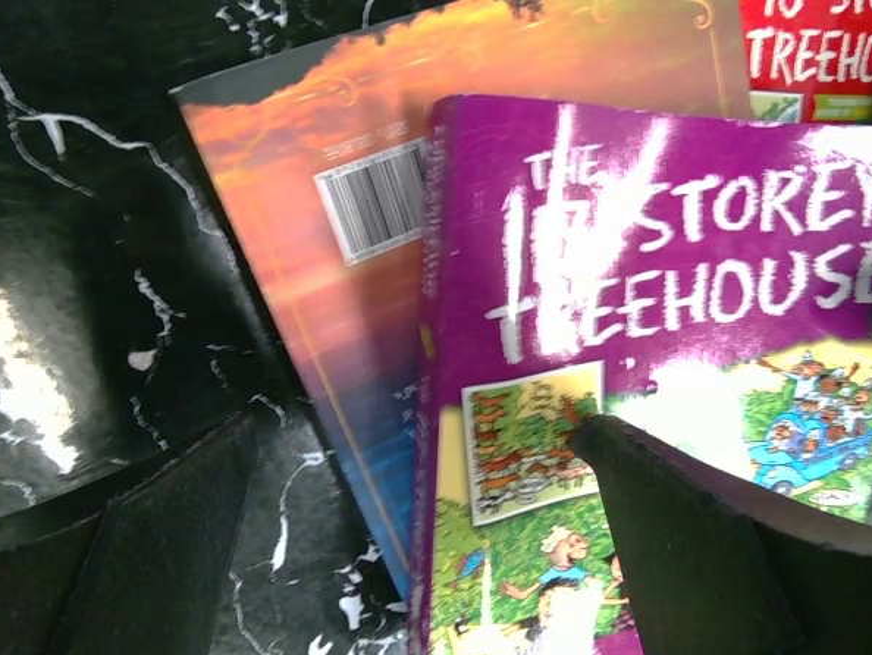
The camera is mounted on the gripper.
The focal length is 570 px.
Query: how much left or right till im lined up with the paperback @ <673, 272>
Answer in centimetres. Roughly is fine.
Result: 6cm right
